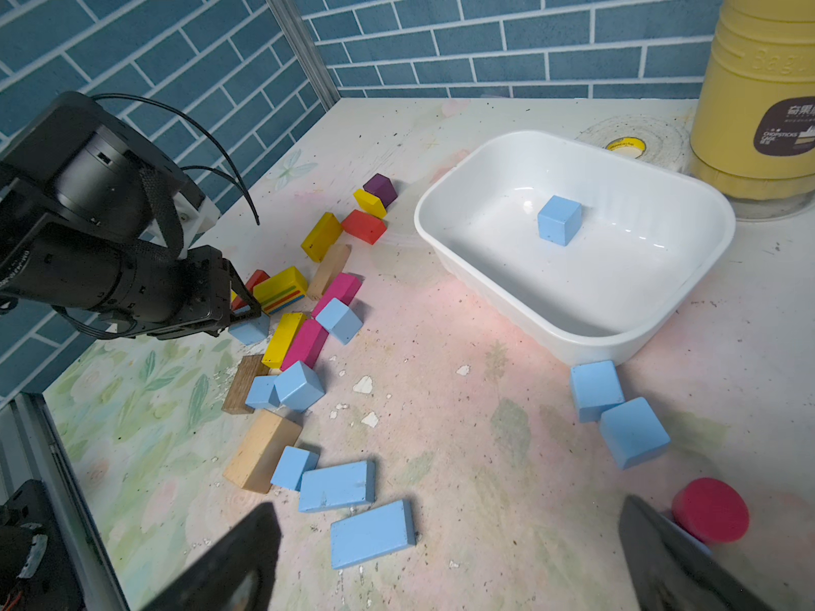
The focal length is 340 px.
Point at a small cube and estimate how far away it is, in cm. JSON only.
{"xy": [293, 465], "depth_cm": 30.1}
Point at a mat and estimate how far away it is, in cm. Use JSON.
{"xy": [475, 423], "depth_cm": 28.6}
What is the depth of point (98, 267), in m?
0.241
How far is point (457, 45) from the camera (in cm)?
54.4
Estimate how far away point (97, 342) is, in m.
0.541
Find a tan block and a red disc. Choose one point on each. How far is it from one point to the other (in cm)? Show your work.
Tan block: pixel (261, 449), depth: about 30.3 cm
Red disc: pixel (709, 510), depth: about 18.8 cm
Gap in the image plane: about 30.5 cm
Depth gap = 30.3 - 18.8 = 11.5 cm
Distance = sqrt(gap in the image plane^2 + depth gap^2) = sqrt(30.5^2 + 11.5^2) = 32.6 cm
